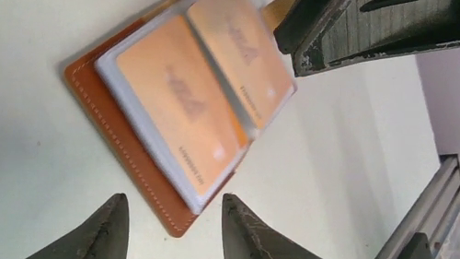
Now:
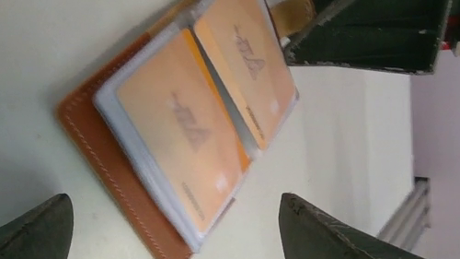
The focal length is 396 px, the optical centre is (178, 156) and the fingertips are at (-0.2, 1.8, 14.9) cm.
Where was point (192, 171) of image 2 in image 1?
[190, 138]
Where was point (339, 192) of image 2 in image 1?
[350, 173]
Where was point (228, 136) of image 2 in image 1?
[224, 111]
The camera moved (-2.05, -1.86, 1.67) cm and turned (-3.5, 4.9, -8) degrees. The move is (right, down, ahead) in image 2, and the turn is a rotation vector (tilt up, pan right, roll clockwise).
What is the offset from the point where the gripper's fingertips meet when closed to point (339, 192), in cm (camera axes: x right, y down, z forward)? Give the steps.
Match in image 1: (350, 173)
Lens distortion: small
Corrected for the turn = (350, 173) rotated by (3.5, -4.9, 8) degrees = (309, 169)
Parallax in x = 309 − 339 = -30 px
Pixels from centre = 309 − 178 = 131 px
Depth = (focal length × move right − pixels from centre × move ahead) / parallax = (396 × (-2.05) − 131 × 1.67) / (-30) = (-811.8 − 218.77) / (-30) = -1030.57 / (-30) = 34.4 cm
Right of the camera = (x − centre x) × depth / focal length = (339 − 178) × 34.4 / 396 = 14.0 cm
Down from the camera = (y − centre y) × depth / focal length = (192 − 156) × 34.4 / 396 = 3.1 cm
Offset = (right, down, depth) − fingertips = (14.0, 3.1, 34.4) − (-0.2, 1.8, 14.9) = (14.2, 1.3, 19.5) cm
Is that point where the fingertips would close? no
